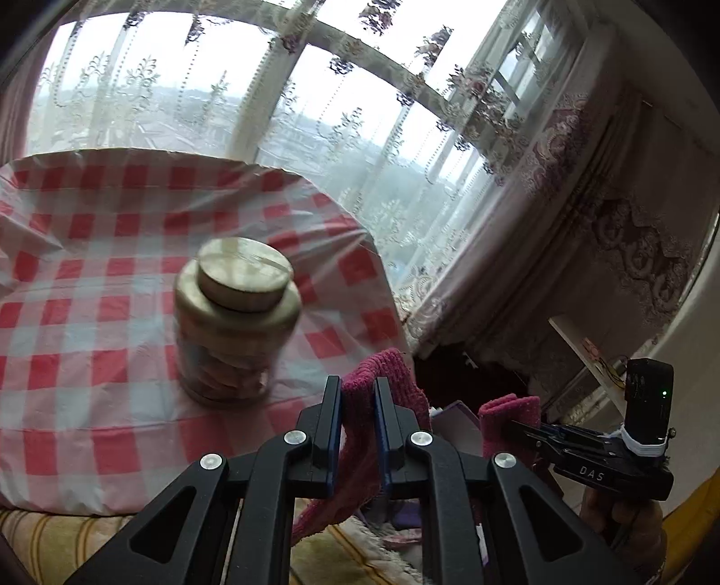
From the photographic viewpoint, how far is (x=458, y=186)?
3.289ft

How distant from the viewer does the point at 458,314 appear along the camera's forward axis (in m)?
1.26

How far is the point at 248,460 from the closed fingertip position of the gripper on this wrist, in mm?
69

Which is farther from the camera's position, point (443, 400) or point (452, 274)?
point (443, 400)

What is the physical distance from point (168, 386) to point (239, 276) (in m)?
0.18

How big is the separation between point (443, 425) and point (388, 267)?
821 millimetres

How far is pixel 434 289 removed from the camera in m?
1.26

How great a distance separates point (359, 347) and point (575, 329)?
4.567ft

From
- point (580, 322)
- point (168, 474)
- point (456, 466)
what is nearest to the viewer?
point (456, 466)

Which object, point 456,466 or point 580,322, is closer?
point 456,466

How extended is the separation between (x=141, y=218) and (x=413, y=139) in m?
0.81

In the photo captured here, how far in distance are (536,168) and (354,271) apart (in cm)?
94.7

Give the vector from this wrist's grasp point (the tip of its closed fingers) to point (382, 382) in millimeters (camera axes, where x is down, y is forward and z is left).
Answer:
(-5, -20, -12)

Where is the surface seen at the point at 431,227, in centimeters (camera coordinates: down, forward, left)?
(-35.5, 112.2, -32.8)

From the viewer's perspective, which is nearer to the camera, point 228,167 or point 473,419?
point 473,419

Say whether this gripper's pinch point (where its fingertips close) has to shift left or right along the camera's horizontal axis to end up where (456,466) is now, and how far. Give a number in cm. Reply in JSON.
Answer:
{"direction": "right", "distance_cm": 2.8}

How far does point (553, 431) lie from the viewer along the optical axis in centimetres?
18.5

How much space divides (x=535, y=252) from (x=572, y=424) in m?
1.15

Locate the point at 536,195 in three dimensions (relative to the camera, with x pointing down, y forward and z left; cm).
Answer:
(-46.0, 87.1, -73.1)

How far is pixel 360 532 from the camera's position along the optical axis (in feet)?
0.68

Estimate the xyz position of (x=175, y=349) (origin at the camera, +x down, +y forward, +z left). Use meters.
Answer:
(0.053, 0.313, 0.240)

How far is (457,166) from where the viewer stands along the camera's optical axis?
92.3 centimetres

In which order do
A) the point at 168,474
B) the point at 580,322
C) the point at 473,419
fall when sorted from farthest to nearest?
the point at 580,322 → the point at 473,419 → the point at 168,474

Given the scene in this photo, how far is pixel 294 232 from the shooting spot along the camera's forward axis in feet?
1.67

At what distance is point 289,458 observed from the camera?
6.9 cm

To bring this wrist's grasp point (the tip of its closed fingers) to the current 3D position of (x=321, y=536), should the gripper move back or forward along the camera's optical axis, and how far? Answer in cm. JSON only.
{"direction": "forward", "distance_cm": 4.9}

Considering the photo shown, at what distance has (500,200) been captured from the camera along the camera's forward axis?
3.240 feet
